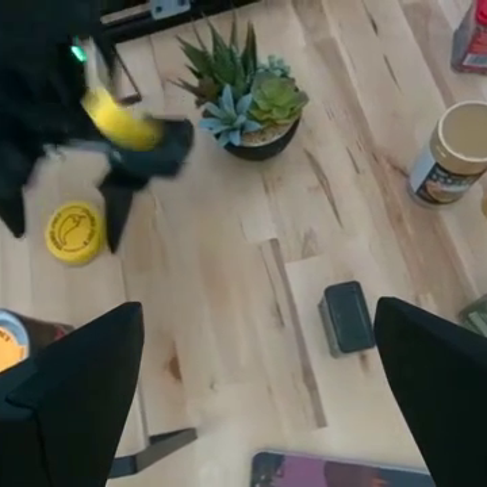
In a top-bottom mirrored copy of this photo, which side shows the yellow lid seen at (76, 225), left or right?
Left

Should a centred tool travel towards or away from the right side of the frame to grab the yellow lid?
Away from

